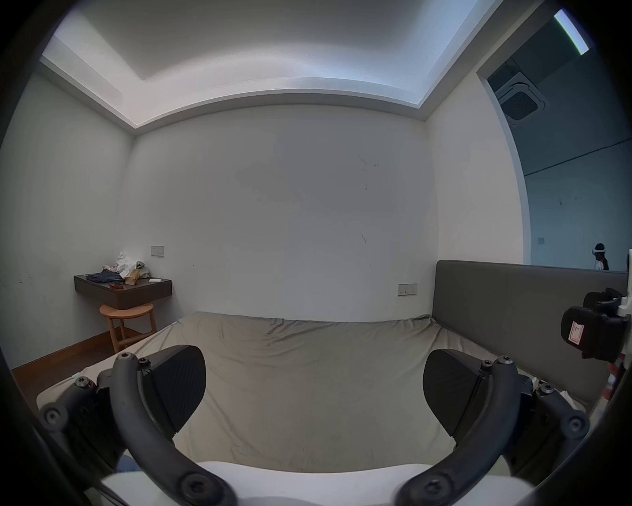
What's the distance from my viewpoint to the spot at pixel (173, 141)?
Approx. 136.5 cm
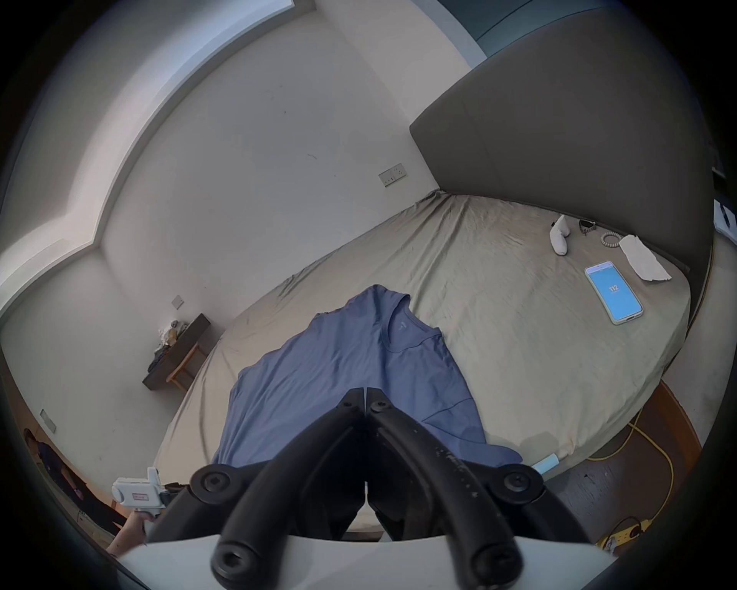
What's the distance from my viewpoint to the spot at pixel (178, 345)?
Approx. 128.2 cm
